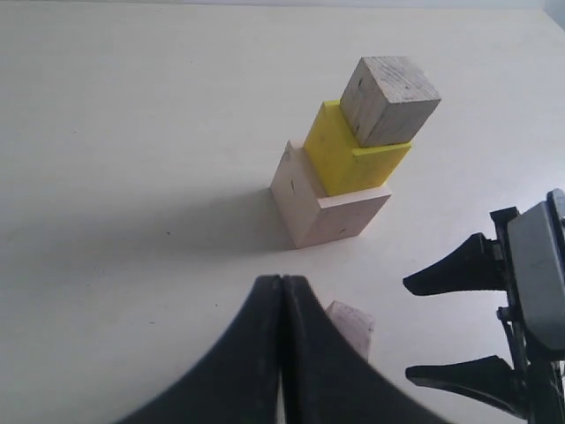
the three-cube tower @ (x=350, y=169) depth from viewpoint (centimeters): 36
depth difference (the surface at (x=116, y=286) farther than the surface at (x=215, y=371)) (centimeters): 30
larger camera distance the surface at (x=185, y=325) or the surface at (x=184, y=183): surface at (x=184, y=183)
